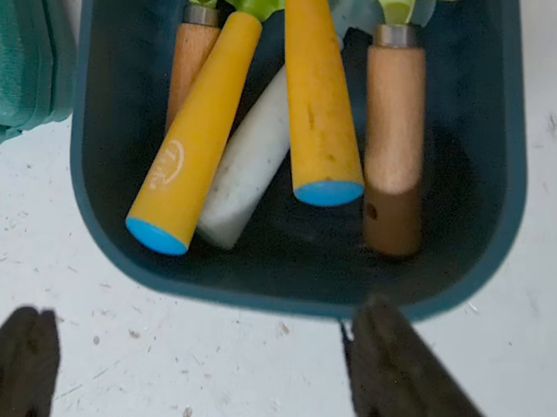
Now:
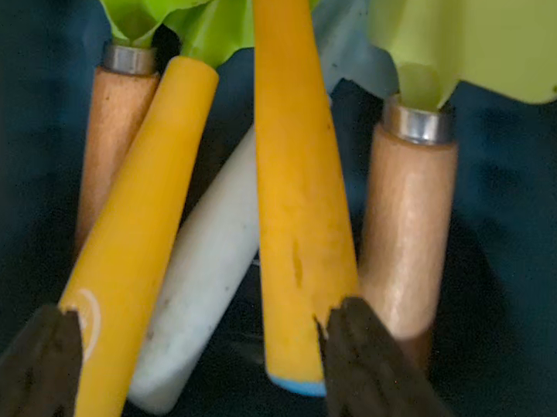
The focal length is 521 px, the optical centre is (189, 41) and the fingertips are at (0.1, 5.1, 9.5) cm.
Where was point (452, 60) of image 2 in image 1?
out of view
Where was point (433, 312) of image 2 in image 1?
[417, 174]
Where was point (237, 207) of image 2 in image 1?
[275, 107]
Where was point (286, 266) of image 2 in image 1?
[303, 117]
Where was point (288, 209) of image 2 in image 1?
[304, 85]
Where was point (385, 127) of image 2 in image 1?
[374, 43]
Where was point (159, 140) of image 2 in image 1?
[222, 59]
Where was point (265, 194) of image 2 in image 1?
[290, 81]
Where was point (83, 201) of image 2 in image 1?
[171, 106]
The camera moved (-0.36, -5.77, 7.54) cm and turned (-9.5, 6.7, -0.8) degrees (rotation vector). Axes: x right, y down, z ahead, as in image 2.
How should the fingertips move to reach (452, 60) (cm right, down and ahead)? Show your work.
Match in image 1: out of view, so can't triangulate
Depth by eye ~ 13.5 cm
Right of the camera = (x - centre x) * depth / focal length = (452 - 189) * 13.5 / 521 = 6.8 cm
Down from the camera = (y - centre y) * depth / focal length = (60 - 41) * 13.5 / 521 = 0.5 cm
From the fingertips = (right, down, depth) - fingertips = (6.8, 0.5, 13.5) - (0.1, 5.1, 9.5) = (6.7, -4.6, 4.0) cm
Is that point where the fingertips would close? no
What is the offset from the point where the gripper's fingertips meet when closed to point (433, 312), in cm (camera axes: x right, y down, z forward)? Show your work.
Match in image 1: (417, 174)
Lens distortion: small
Without the rotation = (417, 174) rotated by (9.5, -6.7, 0.8) degrees = (341, 84)
Shift in y = 84 - 312 = -228 px
Pixels from centre = 84 - 41 = 43 px
Depth = (focal length * move down - pixels from centre * move ahead) / shift = (521 * (-5.77) - 43 * 7.54) / (-228) = (-3006.17 - 324.22) / (-228) = -3330.39 / (-228) = 14.6 cm
Right of the camera ~ 6.8 cm
Down from the camera ~ 7.1 cm
From the fingertips = (right, down, depth) - fingertips = (6.8, 7.1, 14.6) - (0.1, 5.1, 9.5) = (6.7, 2.0, 5.1) cm
Is that point where the fingertips would close? no
